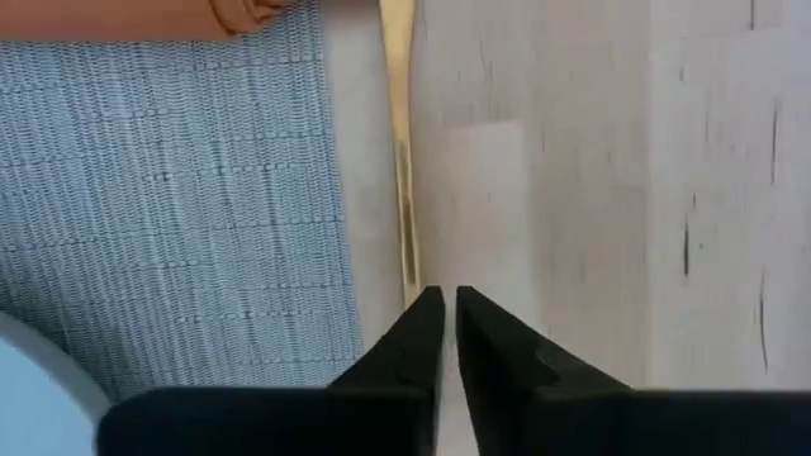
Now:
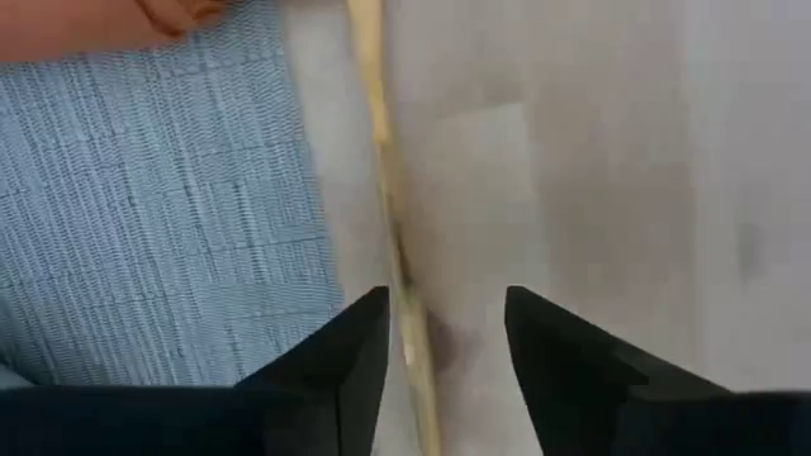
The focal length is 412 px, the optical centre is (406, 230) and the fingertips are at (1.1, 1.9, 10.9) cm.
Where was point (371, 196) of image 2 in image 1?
[386, 189]
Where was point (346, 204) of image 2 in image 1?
[364, 194]
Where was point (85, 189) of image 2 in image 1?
[121, 162]
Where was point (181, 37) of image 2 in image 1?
[235, 35]
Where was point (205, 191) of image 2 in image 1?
[237, 173]
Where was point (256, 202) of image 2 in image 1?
[283, 185]
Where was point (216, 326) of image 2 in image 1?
[232, 295]
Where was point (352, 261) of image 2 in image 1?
[365, 243]
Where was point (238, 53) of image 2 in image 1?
[282, 54]
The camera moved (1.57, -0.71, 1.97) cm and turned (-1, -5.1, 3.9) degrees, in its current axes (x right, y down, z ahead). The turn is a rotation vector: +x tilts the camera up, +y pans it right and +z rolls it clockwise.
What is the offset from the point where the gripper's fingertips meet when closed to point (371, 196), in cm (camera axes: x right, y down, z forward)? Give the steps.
Same point in image 1: (386, 189)
Lens distortion: small
Without the rotation = (386, 189) rotated by (1, 5.1, -3.9) degrees = (420, 182)
Parallax in x = 420 − 371 = 49 px
Pixels from centre = 420 − 406 = 14 px
Depth = (focal length × move right − pixels from centre × move ahead) / parallax = (412 × 1.57 − 14 × 1.97) / 49 = (646.84 − 27.58) / 49 = 619.26 / 49 = 12.6 cm
Right of the camera = (x − centre x) × depth / focal length = (371 − 406) × 12.6 / 412 = -1.1 cm
Down from the camera = (y − centre y) × depth / focal length = (196 − 230) × 12.6 / 412 = -1.0 cm
Offset = (right, down, depth) − fingertips = (-1.1, -1.0, 12.6) − (1.1, 1.9, 10.9) = (-2.2, -2.9, 1.7) cm
Would closing now pinch that exact spot? no
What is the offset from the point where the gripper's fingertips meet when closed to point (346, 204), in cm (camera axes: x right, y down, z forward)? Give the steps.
Same point in image 1: (364, 194)
Lens distortion: small
Without the rotation = (364, 194) rotated by (1, 5.1, -3.9) degrees = (398, 189)
Parallax in x = 398 − 346 = 52 px
Pixels from centre = 398 − 406 = -8 px
Depth = (focal length × move right − pixels from centre × move ahead) / parallax = (412 × 1.57 − (-8) × 1.97) / 52 = (646.84 − (-15.76)) / 52 = 662.6 / 52 = 12.7 cm
Right of the camera = (x − centre x) × depth / focal length = (346 − 406) × 12.7 / 412 = -1.8 cm
Down from the camera = (y − centre y) × depth / focal length = (204 − 230) × 12.7 / 412 = -0.8 cm
Offset = (right, down, depth) − fingertips = (-1.8, -0.8, 12.7) − (1.1, 1.9, 10.9) = (-2.9, -2.7, 1.8) cm
Would closing now pinch that exact spot? no
